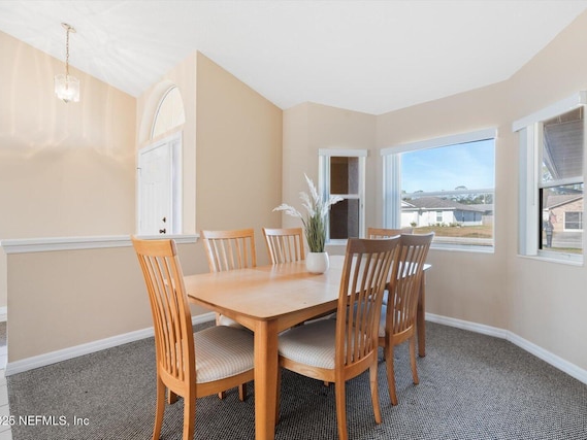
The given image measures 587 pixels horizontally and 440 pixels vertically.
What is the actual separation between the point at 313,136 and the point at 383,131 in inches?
34.6

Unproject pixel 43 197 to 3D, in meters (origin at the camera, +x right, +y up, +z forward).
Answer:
(-3.17, 0.29, 3.92)

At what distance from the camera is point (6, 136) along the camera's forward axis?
367 cm

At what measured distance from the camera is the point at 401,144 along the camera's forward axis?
11.2ft

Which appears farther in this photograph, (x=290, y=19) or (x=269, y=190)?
(x=269, y=190)

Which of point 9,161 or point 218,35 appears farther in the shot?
point 9,161

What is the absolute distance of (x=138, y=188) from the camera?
15.2 ft

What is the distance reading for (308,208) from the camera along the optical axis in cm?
193

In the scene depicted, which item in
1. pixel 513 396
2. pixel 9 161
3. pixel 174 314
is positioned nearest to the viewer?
pixel 174 314

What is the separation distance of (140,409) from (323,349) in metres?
1.19

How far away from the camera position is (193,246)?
3.14 meters

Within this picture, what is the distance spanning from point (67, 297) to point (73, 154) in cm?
255

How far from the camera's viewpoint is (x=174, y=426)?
1607mm

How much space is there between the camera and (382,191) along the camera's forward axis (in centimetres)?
362

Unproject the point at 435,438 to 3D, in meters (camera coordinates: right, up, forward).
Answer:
(0.72, -1.10, 1.46)

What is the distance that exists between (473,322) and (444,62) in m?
2.53

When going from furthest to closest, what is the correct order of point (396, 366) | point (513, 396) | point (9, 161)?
point (9, 161), point (396, 366), point (513, 396)

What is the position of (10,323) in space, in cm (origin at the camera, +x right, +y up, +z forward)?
(-201, -73, 220)

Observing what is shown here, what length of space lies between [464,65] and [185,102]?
2856 millimetres

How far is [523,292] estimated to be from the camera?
250 centimetres

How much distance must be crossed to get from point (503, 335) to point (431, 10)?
9.39 feet

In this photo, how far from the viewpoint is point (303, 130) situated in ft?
12.0

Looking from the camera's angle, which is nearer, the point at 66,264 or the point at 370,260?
the point at 370,260
